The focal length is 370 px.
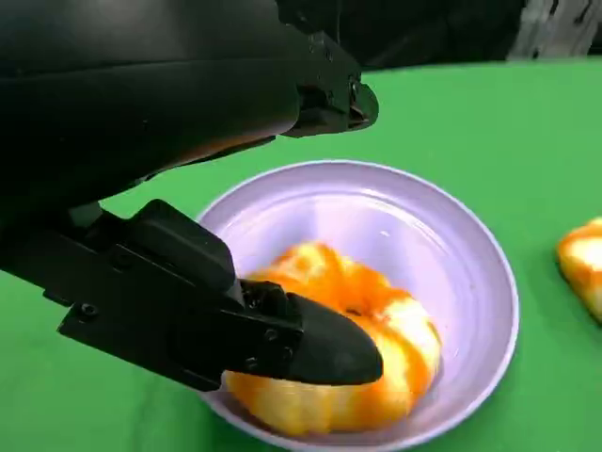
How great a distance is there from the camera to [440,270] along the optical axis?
0.786 feet

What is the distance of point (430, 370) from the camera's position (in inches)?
6.75

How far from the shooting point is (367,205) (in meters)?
0.288

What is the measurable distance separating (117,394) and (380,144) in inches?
11.85

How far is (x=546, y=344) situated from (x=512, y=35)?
2.566ft

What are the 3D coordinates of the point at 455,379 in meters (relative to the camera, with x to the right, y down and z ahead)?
(0.076, 0.078, 0.186)

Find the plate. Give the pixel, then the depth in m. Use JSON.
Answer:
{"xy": [461, 236], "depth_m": 0.251}

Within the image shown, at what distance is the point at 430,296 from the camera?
226 mm

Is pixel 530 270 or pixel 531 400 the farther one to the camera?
pixel 530 270

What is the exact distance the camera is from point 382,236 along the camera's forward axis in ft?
0.870

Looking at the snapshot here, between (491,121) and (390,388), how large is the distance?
1.108 ft

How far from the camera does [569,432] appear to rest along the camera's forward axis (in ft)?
0.583

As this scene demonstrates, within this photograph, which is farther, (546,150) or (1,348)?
(546,150)

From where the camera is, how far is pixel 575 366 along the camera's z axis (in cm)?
20.0

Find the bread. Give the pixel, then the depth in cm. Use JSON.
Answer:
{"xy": [386, 325], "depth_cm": 18.1}

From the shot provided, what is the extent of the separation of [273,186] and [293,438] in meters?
0.193

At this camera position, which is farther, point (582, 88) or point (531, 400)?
point (582, 88)

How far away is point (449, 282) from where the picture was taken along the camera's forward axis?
0.761 ft

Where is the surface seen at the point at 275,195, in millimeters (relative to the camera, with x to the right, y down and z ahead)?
(-25, -26, 301)
